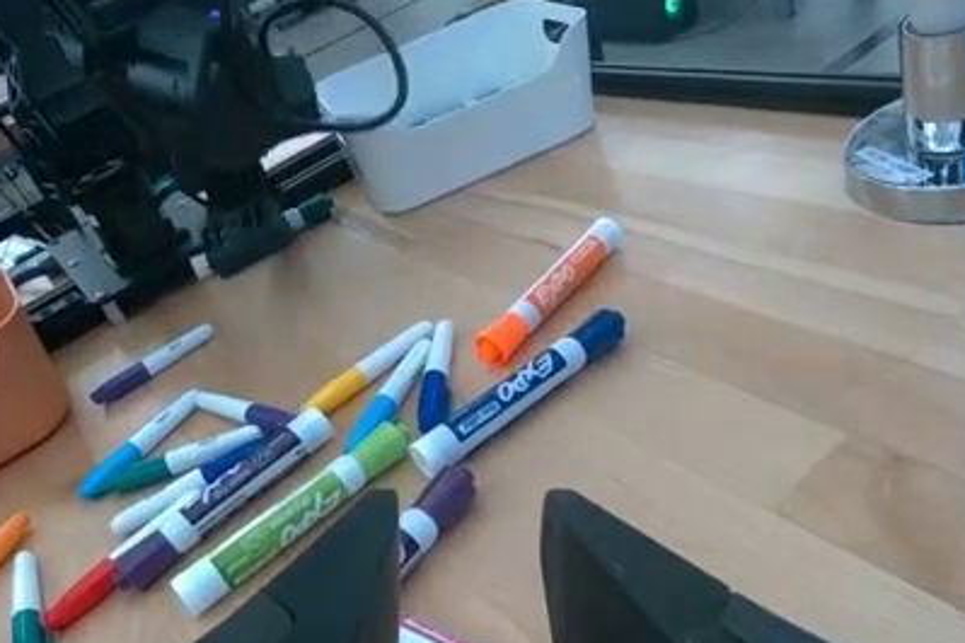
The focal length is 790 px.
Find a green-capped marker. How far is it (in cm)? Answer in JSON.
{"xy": [293, 516], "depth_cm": 33.8}
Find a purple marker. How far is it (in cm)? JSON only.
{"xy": [443, 501], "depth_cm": 31.4}
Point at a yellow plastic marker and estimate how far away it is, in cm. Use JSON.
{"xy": [373, 366], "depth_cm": 42.0}
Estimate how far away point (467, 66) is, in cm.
67.6
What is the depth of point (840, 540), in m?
0.259
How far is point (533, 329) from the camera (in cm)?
40.9
